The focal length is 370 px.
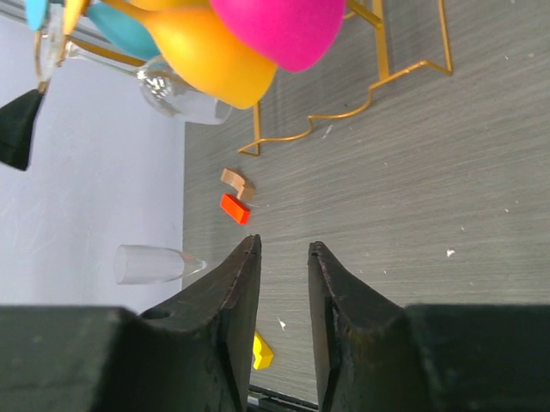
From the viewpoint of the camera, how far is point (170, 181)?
92.3 cm

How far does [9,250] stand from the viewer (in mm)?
689

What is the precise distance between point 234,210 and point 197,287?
0.57 metres

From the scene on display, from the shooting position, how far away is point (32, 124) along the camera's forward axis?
368mm

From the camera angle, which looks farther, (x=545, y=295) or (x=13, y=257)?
(x=13, y=257)

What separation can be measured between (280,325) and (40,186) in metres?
0.54

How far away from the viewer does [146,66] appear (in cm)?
38.8

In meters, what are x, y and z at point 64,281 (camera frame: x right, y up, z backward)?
(-0.412, -0.147, -0.738)

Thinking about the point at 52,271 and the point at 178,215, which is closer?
the point at 52,271

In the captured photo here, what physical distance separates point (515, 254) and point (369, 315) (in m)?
0.33

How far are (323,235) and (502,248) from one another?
228 millimetres

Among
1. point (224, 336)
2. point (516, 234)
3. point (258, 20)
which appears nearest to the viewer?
point (224, 336)

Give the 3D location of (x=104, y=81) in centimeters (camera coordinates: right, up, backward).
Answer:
(-38.5, 28.3, -85.4)

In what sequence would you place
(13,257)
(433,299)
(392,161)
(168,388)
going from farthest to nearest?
(13,257) → (392,161) → (433,299) → (168,388)

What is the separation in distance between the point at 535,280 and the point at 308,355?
0.996ft

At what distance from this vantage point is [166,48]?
32.8cm

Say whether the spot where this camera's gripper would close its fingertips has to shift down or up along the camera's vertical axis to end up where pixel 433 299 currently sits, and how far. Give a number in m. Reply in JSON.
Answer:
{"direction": "down", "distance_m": 0.083}

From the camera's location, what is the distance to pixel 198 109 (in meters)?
0.42

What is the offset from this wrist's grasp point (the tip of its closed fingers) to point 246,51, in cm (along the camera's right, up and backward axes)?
(-2.9, 15.6, -18.5)

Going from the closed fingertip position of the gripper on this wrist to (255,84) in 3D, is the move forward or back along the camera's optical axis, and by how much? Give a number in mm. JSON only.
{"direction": "forward", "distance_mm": 209}

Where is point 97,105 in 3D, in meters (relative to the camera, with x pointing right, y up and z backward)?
(-0.392, 0.224, -0.836)

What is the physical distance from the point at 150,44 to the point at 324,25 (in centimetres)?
27.8

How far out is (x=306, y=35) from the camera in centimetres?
29.1

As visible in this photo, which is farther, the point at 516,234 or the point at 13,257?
the point at 13,257

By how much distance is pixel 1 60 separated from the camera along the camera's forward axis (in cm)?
72.6

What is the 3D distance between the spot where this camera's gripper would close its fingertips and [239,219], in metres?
0.51

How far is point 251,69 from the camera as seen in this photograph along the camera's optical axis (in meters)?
0.35
